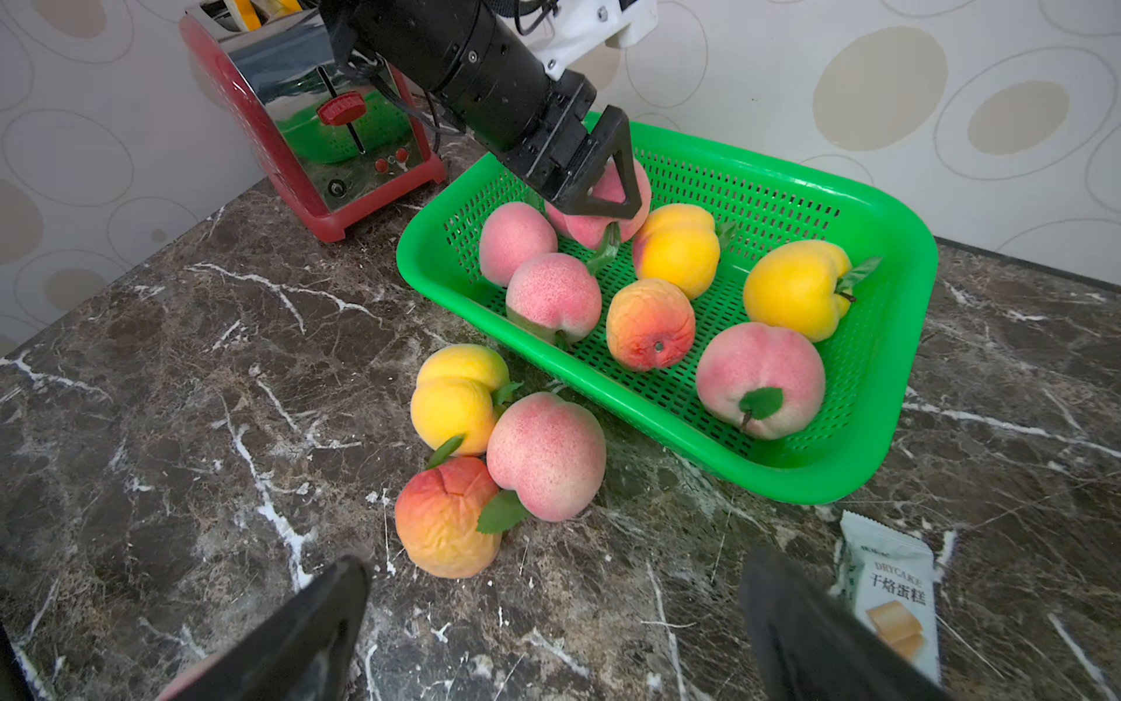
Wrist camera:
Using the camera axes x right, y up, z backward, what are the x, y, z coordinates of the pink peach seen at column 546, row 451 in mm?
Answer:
(-7, -61, -248)
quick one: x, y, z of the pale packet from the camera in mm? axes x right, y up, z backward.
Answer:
(210, -127, -251)
